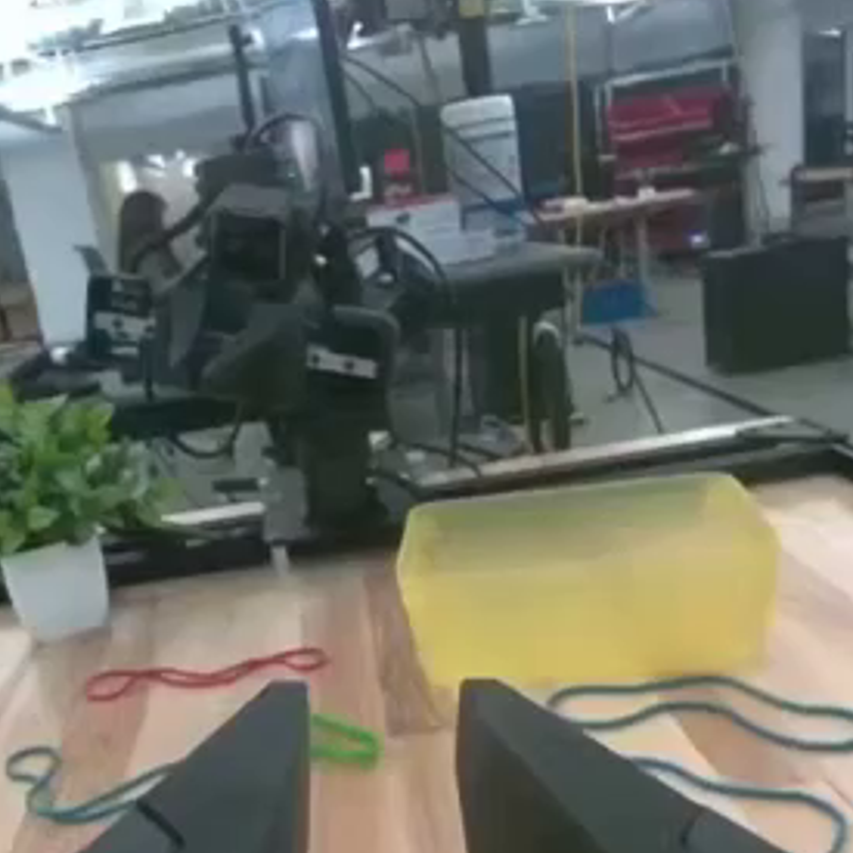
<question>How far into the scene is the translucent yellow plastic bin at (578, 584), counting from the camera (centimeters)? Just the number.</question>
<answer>49.4</answer>
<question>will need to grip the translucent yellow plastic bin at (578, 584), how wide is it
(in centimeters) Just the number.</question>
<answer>17.5</answer>
